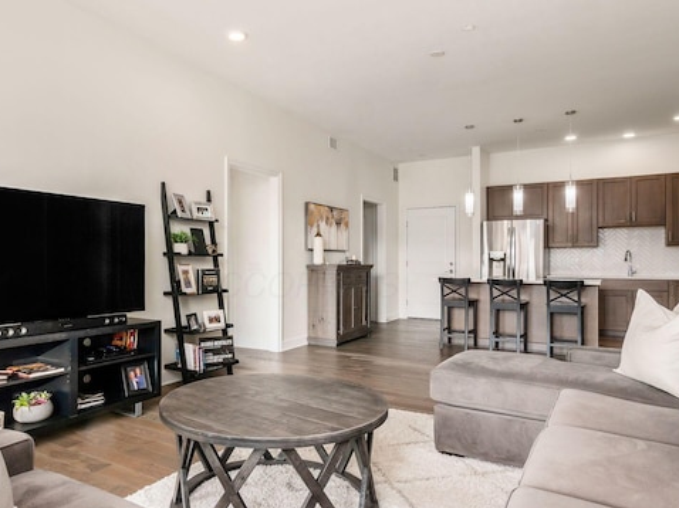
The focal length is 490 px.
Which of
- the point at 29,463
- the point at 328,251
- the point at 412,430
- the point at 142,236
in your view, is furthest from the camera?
the point at 328,251

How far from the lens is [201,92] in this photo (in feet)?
15.3

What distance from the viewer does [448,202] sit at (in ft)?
29.1

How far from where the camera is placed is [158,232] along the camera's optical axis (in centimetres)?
414

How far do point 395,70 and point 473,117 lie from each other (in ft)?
6.50

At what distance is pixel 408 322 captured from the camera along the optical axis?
28.0 feet

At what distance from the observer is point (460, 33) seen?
4.16 metres

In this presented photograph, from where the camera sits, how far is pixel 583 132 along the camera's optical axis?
740 centimetres

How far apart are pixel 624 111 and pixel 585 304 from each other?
2.49 metres

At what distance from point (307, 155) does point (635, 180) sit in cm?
484

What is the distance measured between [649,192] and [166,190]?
22.2 ft

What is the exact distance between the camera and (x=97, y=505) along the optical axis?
118 centimetres

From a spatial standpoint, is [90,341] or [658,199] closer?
[90,341]

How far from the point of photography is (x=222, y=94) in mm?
4932

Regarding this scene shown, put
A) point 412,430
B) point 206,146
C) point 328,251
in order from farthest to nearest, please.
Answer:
point 328,251 → point 206,146 → point 412,430

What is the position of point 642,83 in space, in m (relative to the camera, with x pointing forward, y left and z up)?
(5.47, -3.15, 1.77)

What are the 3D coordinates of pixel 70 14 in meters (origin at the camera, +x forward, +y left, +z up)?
(3.50, 1.93, 1.70)

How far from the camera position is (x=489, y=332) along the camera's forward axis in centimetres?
610

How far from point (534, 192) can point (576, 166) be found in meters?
0.75

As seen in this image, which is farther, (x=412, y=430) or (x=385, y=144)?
(x=385, y=144)

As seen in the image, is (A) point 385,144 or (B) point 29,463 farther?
(A) point 385,144

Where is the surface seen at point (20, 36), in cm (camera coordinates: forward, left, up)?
(317, 209, 142)

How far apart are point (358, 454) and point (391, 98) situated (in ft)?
15.0
